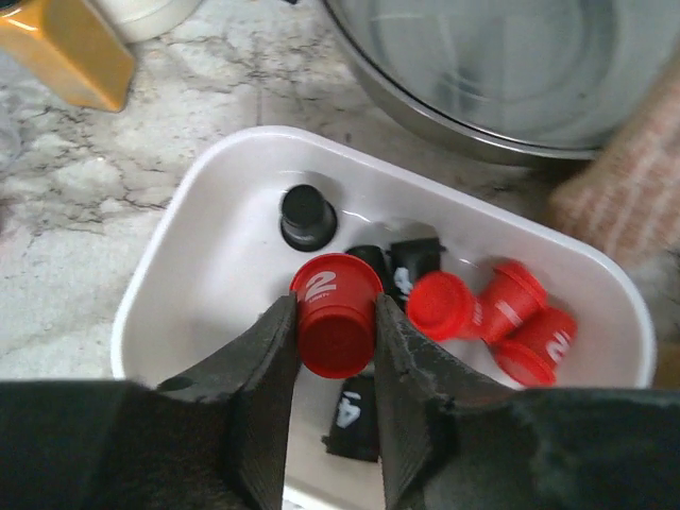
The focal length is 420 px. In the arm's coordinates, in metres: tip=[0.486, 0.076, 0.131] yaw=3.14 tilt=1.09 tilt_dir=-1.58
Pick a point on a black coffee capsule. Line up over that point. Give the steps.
Black coffee capsule: at (353, 436)
Spot straight below the gripper: (326, 307)
Offset right in the image ≈ 0.010 m
Offset up in the image ≈ -0.060 m
Image right, in the arm's axes = (cos(yaw), sin(yaw)) = (cos(3.14), sin(3.14)) = (-1.000, 0.002)
Image up, in the arm's axes = (-sin(yaw), cos(yaw)) = (-0.002, -1.000)
Move = offset right · image right + offset up · image up = 0.010 · (-1.000, 0.002) + (-0.060) · (-0.002, -1.000) = (-0.010, 0.060) m
Goal = tip + move = (0.486, 0.076) + (-0.010, 0.060) = (0.476, 0.136) m
Length of the move = √((-0.010)² + 0.060²) = 0.061 m
Already lined up (within 0.02 m)? 0.061 ≥ 0.02, so no
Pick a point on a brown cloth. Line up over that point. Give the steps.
Brown cloth: at (619, 206)
Spot straight below the gripper: (326, 307)
Offset right in the image ≈ 0.160 m
Offset up in the image ≈ 0.061 m
Image right, in the arm's axes = (cos(yaw), sin(yaw)) = (cos(3.14), sin(3.14)) = (-1.000, 0.002)
Image up, in the arm's axes = (-sin(yaw), cos(yaw)) = (-0.002, -1.000)
Move = offset right · image right + offset up · image up = 0.160 · (-1.000, 0.002) + 0.061 · (-0.002, -1.000) = (-0.160, -0.061) m
Goal = tip + move = (0.486, 0.076) + (-0.160, -0.061) = (0.326, 0.015) m
Length of the move = √((-0.160)² + (-0.061)²) = 0.171 m
Already lined up (within 0.02 m)? 0.171 ≥ 0.02, so no
